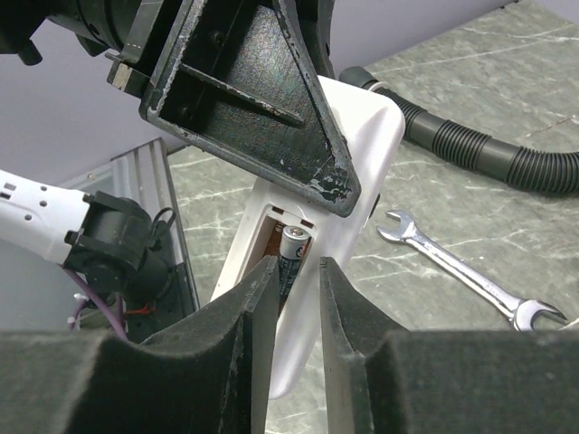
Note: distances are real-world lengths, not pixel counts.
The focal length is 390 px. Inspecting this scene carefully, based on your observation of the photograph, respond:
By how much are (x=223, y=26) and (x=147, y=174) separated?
0.55m

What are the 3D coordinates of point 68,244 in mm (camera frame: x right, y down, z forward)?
(-210, 26, 385)

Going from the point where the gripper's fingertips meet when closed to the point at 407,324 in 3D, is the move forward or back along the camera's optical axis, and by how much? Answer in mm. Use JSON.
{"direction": "forward", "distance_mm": 258}

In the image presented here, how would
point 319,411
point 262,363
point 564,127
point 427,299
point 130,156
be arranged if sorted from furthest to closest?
point 130,156 → point 564,127 → point 427,299 → point 319,411 → point 262,363

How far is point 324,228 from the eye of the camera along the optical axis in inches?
5.81

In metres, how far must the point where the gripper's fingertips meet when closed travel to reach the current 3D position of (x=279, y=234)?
0.02

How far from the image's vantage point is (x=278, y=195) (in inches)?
6.09

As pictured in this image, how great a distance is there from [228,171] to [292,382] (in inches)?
19.16

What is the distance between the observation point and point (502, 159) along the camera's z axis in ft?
1.48

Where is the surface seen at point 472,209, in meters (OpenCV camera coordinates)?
(0.223, -0.009, 0.465)

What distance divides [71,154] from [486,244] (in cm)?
64.9

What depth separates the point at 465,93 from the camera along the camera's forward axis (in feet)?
1.91

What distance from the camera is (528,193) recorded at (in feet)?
1.49

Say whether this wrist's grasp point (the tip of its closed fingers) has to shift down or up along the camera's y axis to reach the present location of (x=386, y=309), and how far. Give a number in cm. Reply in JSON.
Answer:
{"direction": "down", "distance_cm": 8.3}

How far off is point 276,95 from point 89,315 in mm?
477

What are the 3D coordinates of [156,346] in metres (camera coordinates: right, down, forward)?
(-0.023, 0.022, 0.069)

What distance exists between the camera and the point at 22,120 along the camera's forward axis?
1.992 feet

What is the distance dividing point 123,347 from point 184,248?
0.52 m

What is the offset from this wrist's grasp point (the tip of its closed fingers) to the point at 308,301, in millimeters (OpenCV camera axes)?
(4, 15, 4)

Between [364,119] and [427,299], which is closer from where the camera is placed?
[364,119]

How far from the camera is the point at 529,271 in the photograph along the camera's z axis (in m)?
0.40

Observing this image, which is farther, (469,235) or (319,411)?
(469,235)

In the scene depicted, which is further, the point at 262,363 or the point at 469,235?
the point at 469,235

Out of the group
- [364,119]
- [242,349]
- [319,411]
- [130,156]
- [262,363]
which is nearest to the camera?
[242,349]

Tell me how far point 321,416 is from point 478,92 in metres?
0.50

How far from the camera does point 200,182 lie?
2.029ft

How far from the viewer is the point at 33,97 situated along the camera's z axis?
58.7 centimetres
